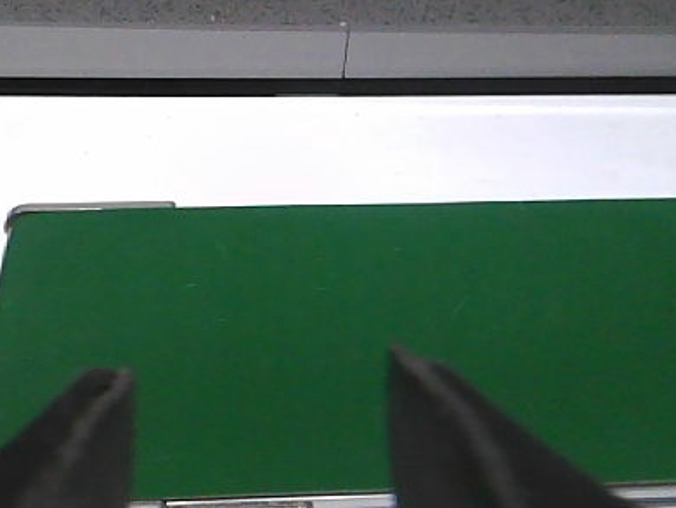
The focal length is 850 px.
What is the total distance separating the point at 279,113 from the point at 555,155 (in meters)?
0.18

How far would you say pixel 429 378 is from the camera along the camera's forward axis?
0.11 m

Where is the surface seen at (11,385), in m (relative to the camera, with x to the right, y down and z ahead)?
(-0.128, 0.052, 0.326)

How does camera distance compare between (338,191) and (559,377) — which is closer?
(559,377)

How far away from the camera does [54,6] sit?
521 mm

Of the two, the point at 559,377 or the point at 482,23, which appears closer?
the point at 559,377

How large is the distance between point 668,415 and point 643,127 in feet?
0.97

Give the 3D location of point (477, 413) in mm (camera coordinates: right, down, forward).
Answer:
(16, 19, 103)

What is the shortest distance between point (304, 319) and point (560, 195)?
0.24 metres

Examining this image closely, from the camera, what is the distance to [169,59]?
22.21 inches

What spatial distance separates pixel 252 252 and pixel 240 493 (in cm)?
11.9

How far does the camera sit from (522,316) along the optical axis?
0.37 meters

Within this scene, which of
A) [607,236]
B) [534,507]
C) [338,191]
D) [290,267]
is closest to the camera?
[534,507]

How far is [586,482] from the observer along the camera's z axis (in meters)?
0.09

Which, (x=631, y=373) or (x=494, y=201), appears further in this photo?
(x=494, y=201)

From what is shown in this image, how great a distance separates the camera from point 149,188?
0.51 meters

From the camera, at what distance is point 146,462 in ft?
1.01

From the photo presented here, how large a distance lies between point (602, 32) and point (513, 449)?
536 millimetres

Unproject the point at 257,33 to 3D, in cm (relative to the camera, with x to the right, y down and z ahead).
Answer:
(-5.3, -14.5, 55.3)

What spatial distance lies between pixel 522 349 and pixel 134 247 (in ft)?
0.57

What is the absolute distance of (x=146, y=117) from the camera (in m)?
0.56

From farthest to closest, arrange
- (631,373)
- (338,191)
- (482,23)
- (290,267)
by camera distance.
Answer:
(482,23) → (338,191) → (290,267) → (631,373)

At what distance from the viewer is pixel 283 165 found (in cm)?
53.5
